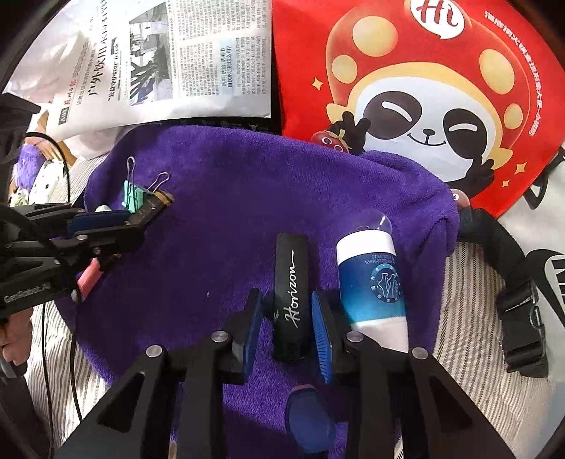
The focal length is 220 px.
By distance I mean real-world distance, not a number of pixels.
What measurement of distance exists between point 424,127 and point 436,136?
0.035 ft

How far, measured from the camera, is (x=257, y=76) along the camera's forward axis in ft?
0.41

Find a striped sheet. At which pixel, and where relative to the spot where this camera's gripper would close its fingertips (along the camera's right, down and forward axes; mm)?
(465,282), offset (146, -2, 2)

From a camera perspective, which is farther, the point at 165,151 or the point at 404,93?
the point at 165,151

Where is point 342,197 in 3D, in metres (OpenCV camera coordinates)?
(0.040, -0.031, 0.153)

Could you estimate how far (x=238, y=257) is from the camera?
14.3 centimetres

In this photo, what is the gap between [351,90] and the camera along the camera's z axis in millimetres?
113

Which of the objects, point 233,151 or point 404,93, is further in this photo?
point 233,151

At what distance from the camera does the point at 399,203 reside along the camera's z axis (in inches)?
5.35

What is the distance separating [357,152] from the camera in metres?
0.15

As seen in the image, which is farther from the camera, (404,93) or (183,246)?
(183,246)

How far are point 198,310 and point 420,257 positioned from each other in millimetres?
148

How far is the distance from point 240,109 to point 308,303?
0.15 meters

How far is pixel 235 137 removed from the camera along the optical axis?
16.1cm

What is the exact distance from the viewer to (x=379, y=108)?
114 mm

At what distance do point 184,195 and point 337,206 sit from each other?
0.422 ft

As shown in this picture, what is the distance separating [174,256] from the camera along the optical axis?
0.15 metres

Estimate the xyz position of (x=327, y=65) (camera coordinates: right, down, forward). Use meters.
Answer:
(0.026, -0.112, 0.104)
